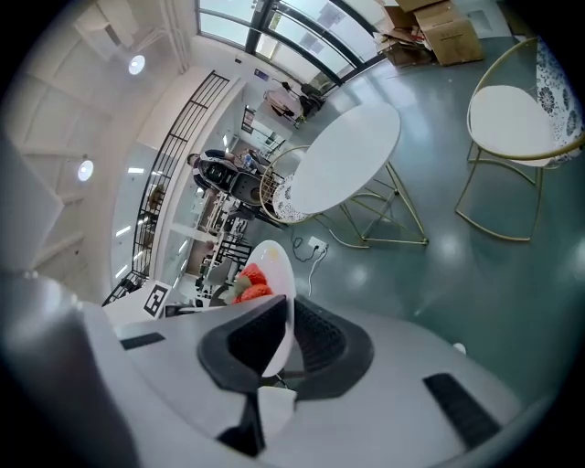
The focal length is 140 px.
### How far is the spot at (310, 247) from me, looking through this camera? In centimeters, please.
140.0 cm.

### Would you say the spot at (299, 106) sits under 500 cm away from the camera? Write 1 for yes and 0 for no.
1

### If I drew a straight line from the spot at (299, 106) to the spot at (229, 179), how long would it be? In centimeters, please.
348.5 cm.

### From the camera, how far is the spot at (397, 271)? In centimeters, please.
66.2 cm.

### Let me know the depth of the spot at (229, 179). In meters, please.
1.429 m.

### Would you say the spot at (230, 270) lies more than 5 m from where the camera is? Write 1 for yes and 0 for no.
0

